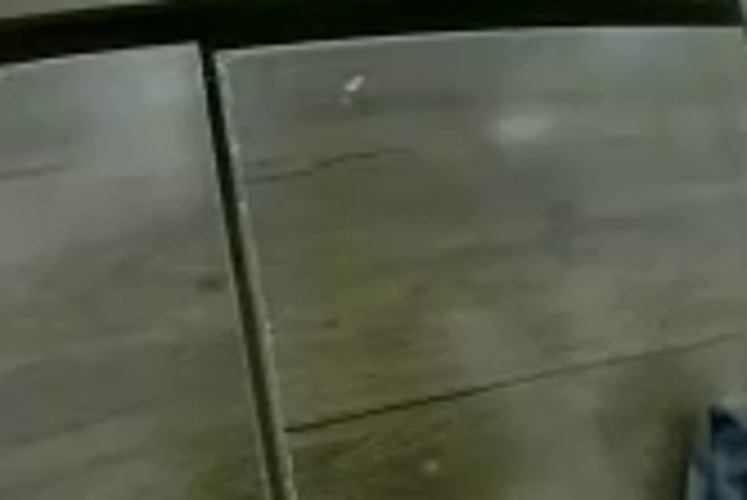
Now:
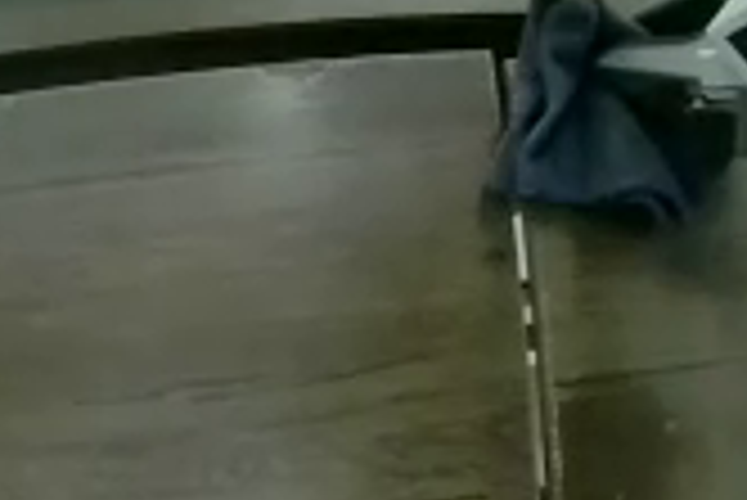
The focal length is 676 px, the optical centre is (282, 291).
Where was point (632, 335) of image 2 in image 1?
[382, 364]
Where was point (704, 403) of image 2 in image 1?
[478, 434]
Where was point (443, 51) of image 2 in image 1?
[146, 46]
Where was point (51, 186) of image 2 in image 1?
out of view
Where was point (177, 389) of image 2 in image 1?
out of view
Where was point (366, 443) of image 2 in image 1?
out of view
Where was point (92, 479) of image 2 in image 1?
out of view
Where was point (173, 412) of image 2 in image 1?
out of view
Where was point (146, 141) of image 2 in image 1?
out of view
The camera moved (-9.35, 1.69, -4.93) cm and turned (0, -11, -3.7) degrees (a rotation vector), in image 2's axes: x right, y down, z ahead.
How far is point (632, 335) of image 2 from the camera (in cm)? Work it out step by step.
Same point in image 1: (382, 364)
Lens distortion: too large to triangulate
Estimated depth ≈ 37.9 cm
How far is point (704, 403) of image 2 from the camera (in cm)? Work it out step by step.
Same point in image 1: (478, 434)
Lens distortion: too large to triangulate
Estimated depth ≈ 37.4 cm
